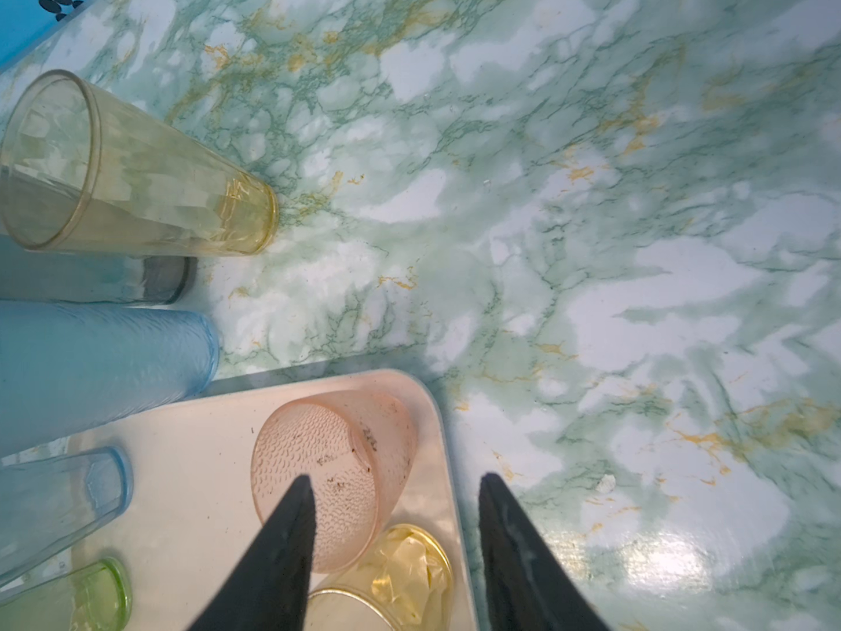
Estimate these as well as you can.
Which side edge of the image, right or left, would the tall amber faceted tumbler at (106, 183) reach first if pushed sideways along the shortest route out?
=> left
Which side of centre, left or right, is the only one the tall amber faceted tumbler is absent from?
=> right
